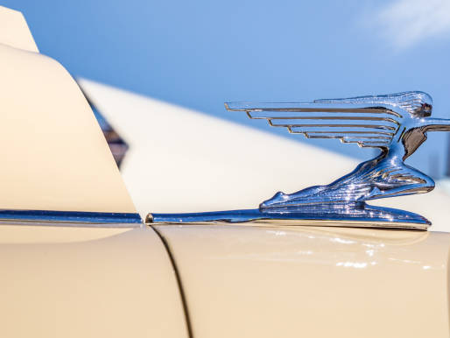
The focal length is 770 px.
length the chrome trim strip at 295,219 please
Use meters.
0.246 meters.
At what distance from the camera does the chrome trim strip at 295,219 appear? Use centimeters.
67.3 centimeters.
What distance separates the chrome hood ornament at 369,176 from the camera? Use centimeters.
68.8 centimeters.
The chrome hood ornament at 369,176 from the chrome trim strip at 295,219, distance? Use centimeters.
7.7 centimeters.
